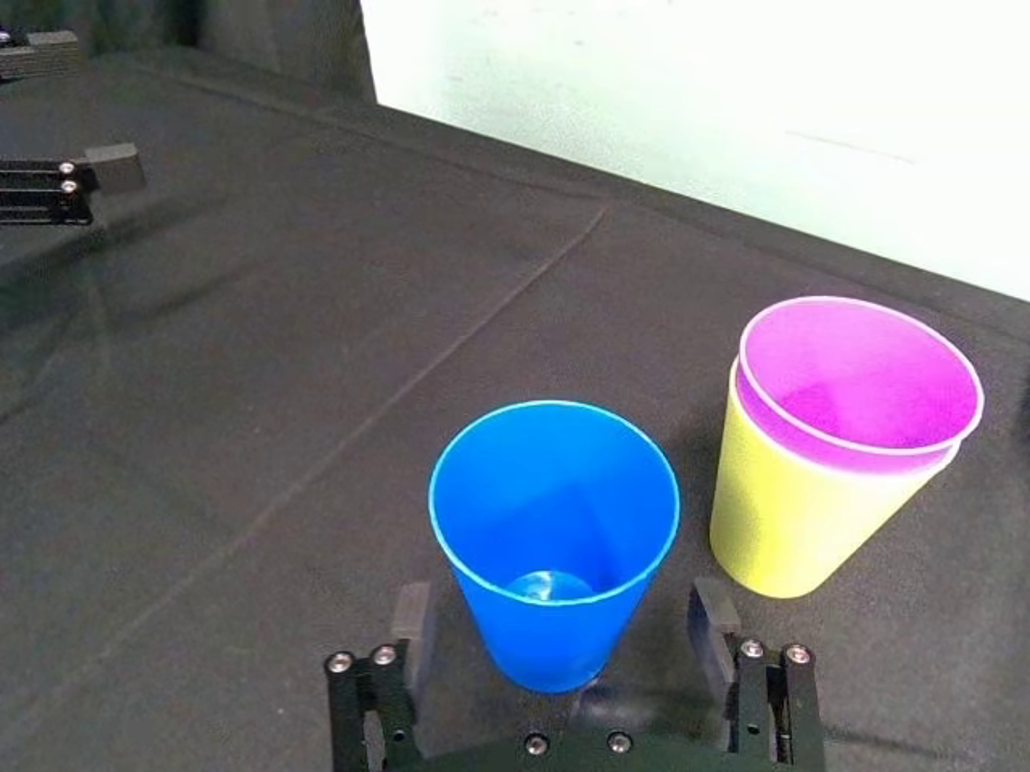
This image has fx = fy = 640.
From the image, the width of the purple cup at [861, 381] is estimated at 6.3 centimetres.
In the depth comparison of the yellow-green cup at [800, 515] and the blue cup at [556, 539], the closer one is the yellow-green cup.
